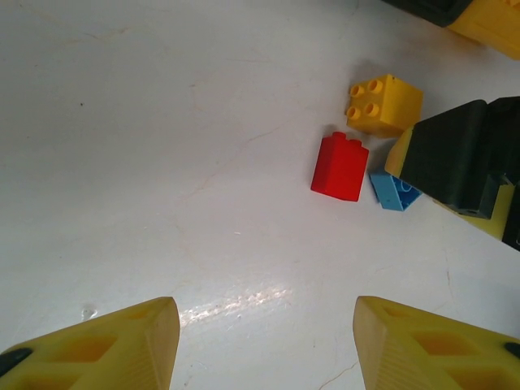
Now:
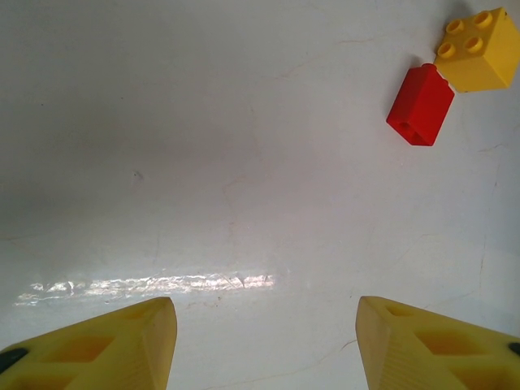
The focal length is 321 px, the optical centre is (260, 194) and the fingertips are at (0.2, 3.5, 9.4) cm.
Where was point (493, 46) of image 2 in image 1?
[387, 108]
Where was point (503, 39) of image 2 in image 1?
[395, 99]
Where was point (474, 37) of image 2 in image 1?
[370, 103]
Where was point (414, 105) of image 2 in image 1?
[329, 175]
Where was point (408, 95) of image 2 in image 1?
[324, 164]
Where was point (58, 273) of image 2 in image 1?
out of view
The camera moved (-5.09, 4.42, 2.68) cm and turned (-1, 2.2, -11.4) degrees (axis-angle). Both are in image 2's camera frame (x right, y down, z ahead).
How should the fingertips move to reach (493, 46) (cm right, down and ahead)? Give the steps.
Same point in image 1: (387, 108)
Lens distortion: small
Corrected for the turn = (387, 108) rotated by (1, -2.2, 11.4) degrees = (388, 129)
Parallax in x = 388 - 493 = -105 px
Pixels from centre = 388 - 260 = 128 px
Depth = (focal length * move right - pixels from centre * move ahead) / parallax = (321 * (-5.09) - 128 * 2.68) / (-105) = (-1633.89 - 343.04) / (-105) = -1976.93 / (-105) = 18.8 cm
Right of the camera ~ 13.9 cm
Down from the camera ~ -8.8 cm
From the fingertips = (right, down, depth) - fingertips = (13.9, -8.8, 18.8) - (0.2, 3.5, 9.4) = (13.7, -12.3, 9.4) cm
Would closing now pinch that exact spot? no
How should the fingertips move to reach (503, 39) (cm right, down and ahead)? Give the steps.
Same point in image 1: (395, 99)
Lens distortion: small
Corrected for the turn = (395, 99) rotated by (1, -2.2, 11.4) degrees = (398, 122)
Parallax in x = 398 - 503 = -105 px
Pixels from centre = 398 - 260 = 138 px
Depth = (focal length * move right - pixels from centre * move ahead) / parallax = (321 * (-5.09) - 138 * 2.68) / (-105) = (-1633.89 - 369.84) / (-105) = -2003.73 / (-105) = 19.1 cm
Right of the camera ~ 14.7 cm
Down from the camera ~ -9.3 cm
From the fingertips = (right, down, depth) - fingertips = (14.7, -9.3, 19.1) - (0.2, 3.5, 9.4) = (14.5, -12.8, 9.7) cm
Would closing now pinch that exact spot? no
